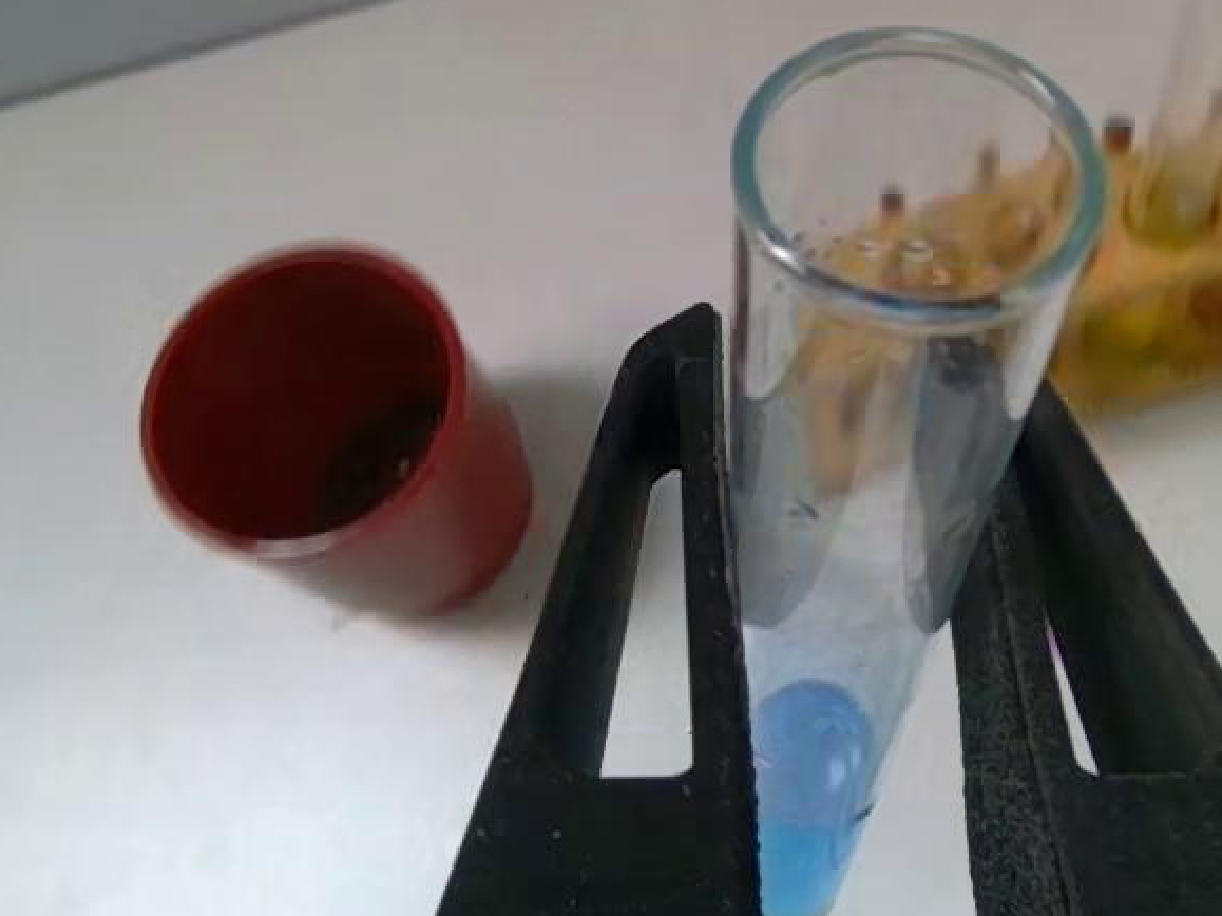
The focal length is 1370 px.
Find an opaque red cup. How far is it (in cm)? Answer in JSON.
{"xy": [332, 448], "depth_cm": 41.0}
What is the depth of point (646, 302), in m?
0.432
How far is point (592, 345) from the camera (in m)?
0.429
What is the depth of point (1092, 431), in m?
0.396
